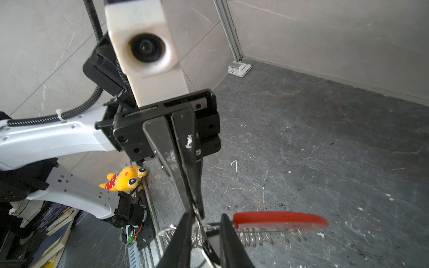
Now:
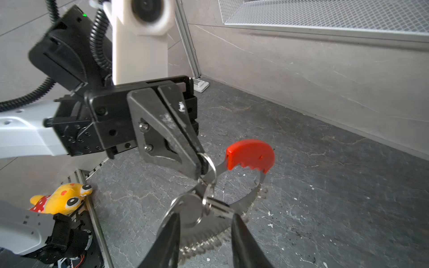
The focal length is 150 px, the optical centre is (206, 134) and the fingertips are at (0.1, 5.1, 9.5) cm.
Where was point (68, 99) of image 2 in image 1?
[112, 103]
